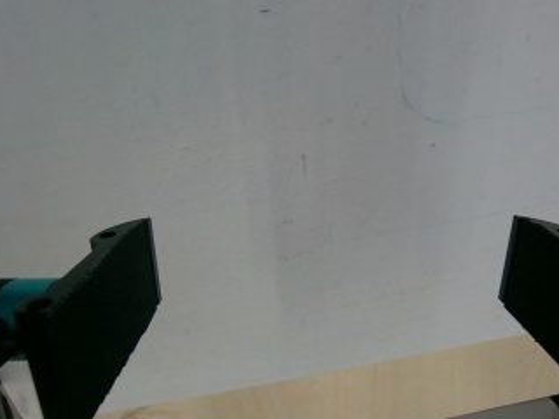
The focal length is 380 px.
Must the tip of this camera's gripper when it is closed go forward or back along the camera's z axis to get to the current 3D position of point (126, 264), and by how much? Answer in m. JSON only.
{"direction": "back", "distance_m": 0.026}

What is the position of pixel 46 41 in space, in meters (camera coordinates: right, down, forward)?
(-0.120, -0.087, 0.197)

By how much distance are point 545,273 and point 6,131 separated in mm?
254

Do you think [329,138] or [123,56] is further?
[329,138]

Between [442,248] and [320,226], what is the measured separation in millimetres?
96

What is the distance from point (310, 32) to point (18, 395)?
1.046 ft

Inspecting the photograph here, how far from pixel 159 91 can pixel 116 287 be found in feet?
0.521

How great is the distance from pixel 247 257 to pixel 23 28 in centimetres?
17.8

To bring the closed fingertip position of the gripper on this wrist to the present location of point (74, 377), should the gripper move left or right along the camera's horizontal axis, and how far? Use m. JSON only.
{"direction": "left", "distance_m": 0.047}

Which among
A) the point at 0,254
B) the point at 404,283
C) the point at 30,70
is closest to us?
the point at 30,70

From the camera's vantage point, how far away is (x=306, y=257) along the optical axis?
0.265 metres

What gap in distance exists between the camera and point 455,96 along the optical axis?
0.767 ft

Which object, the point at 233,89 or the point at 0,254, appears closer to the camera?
the point at 233,89

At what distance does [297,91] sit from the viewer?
8.72 inches

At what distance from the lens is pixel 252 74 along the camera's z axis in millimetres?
215

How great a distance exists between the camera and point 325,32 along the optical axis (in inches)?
8.30

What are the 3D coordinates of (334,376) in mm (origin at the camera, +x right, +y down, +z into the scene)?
(48, 144, 325)

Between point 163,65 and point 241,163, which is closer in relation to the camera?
point 163,65

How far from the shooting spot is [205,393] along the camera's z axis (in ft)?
0.993

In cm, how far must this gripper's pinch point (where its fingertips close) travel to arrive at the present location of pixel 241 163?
13.1

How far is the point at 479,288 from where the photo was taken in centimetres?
29.5

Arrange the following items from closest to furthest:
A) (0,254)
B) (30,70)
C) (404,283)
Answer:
(30,70) → (0,254) → (404,283)

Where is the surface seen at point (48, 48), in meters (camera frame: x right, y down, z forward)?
(-0.120, -0.084, 0.198)

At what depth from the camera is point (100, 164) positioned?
0.224m

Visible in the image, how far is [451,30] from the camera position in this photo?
0.715ft

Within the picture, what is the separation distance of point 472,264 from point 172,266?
0.724 ft

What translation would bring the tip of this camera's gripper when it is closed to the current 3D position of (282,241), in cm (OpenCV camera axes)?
(-0.9, 1.5, 14.6)
